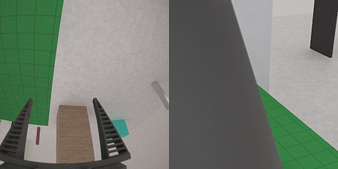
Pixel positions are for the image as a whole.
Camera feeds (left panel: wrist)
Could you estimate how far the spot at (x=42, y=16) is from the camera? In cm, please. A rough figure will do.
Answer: About 14 cm.
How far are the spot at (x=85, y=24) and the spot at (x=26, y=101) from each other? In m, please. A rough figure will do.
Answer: Roughly 0.92 m in a straight line.
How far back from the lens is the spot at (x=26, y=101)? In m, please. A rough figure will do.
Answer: Roughly 0.29 m.
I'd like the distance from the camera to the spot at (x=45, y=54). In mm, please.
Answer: Around 197 mm.
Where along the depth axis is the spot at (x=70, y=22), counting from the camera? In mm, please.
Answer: Looks like 832 mm.
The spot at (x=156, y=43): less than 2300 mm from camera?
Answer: yes
